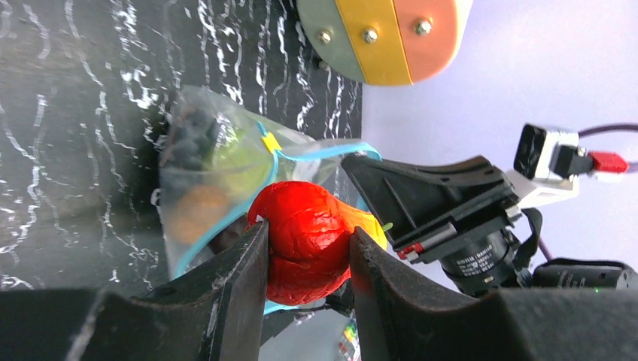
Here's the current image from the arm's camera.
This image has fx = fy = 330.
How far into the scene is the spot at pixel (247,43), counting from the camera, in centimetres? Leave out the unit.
45.3
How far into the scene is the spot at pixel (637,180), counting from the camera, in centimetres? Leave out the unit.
55.5
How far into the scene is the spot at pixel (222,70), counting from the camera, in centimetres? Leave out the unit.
42.6
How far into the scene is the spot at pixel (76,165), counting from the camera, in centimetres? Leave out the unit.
30.5
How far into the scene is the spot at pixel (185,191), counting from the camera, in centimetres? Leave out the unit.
34.4
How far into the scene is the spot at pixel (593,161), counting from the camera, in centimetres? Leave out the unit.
23.0
